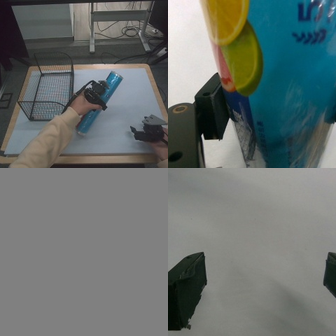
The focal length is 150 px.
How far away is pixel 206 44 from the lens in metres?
0.213

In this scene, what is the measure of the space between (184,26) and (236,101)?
19.1 cm

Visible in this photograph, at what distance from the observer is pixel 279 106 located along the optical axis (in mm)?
60

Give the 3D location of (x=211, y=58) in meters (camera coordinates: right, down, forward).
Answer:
(-0.053, -0.034, 0.212)

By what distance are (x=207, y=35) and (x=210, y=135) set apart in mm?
165

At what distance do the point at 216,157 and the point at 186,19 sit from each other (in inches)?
7.51

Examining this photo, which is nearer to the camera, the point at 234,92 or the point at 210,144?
the point at 234,92

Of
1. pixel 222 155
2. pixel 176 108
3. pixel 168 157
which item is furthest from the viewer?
pixel 222 155

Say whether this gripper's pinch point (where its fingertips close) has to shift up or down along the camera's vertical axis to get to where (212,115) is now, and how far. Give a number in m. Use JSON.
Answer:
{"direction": "down", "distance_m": 0.020}

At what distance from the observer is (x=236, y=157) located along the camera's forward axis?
203 mm

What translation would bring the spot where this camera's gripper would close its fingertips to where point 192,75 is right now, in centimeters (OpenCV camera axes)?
(-9.5, -0.7, 10.6)

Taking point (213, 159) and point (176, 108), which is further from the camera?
point (213, 159)

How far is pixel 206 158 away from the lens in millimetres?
206

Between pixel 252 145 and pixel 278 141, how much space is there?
1.6 cm

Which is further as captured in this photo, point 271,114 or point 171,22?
point 171,22

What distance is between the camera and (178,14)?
0.719ft

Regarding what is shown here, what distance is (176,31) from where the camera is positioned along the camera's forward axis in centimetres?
21.8

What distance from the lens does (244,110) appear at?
0.068m

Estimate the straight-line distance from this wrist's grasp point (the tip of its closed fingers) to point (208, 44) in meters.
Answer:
0.139

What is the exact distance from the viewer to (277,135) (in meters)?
0.068

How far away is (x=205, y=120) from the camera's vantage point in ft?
0.266

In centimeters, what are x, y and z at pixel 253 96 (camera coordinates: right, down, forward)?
(0.1, 0.5, 6.1)

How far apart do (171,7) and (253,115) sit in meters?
0.223

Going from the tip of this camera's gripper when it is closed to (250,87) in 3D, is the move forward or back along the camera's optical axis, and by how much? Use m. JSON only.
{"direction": "back", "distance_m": 0.047}

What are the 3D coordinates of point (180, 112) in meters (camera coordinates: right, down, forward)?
(-0.033, 0.013, 0.074)

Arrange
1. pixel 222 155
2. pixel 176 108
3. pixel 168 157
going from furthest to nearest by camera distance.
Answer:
1. pixel 222 155
2. pixel 176 108
3. pixel 168 157

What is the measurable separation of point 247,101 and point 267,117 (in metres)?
0.011
